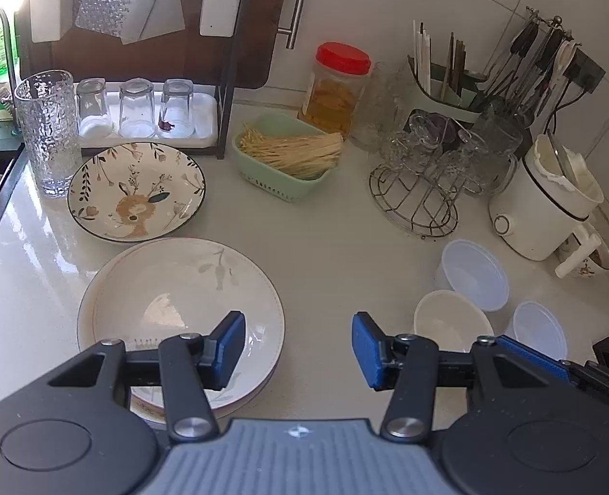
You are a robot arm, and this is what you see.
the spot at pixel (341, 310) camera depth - 0.420 m.
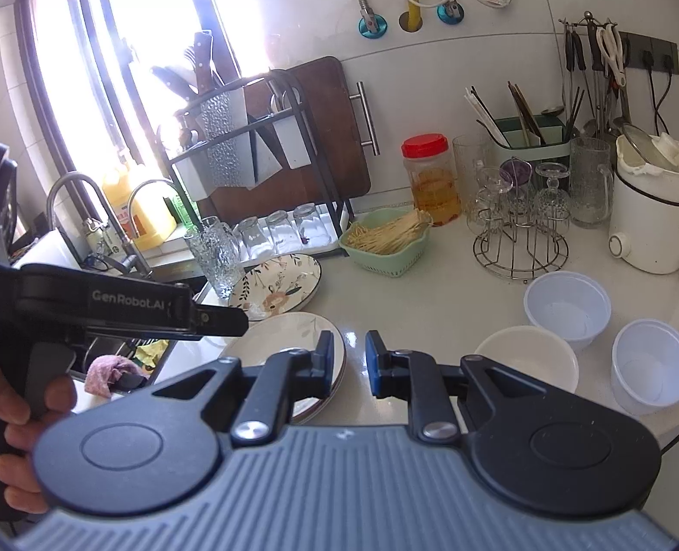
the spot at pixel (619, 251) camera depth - 0.349 m.
